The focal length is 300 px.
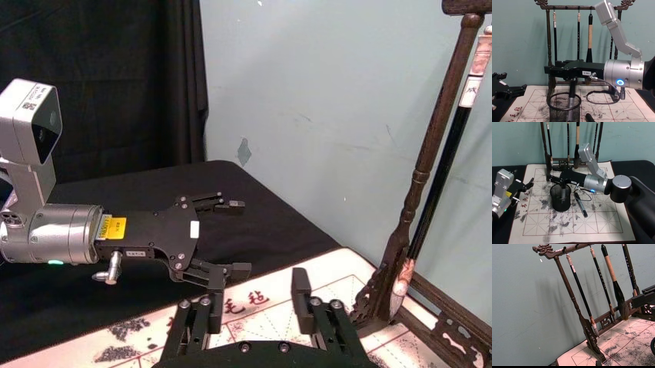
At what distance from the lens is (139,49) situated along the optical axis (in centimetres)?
81.8

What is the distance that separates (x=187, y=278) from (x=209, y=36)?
2.347ft

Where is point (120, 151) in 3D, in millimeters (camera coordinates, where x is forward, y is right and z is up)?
(890, -362, 97)

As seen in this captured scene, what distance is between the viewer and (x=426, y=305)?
394mm

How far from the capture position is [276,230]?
0.535 m

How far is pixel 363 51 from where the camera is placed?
40.7 centimetres

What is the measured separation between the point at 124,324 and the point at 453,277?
1.295ft

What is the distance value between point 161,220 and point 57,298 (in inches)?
8.09

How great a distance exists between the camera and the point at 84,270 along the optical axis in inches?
16.89

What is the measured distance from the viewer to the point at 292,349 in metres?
0.101

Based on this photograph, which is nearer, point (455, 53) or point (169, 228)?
point (455, 53)

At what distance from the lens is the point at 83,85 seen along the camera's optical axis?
77.8 centimetres

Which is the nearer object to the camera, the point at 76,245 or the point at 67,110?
the point at 76,245

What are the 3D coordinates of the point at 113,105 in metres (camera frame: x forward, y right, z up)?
(0.833, -0.359, 0.219)

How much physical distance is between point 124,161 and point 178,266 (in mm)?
712

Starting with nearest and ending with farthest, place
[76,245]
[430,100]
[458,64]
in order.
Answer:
[458,64], [76,245], [430,100]

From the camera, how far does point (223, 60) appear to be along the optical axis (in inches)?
30.09

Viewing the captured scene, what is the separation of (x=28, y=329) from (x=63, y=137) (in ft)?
1.930

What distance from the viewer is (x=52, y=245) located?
0.879ft

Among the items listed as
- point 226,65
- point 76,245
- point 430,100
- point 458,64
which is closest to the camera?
point 458,64

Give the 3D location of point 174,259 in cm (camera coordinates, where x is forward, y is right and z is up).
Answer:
(28.0, -6.5, -7.0)

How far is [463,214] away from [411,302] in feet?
0.455

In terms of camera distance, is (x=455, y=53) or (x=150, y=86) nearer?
(x=455, y=53)
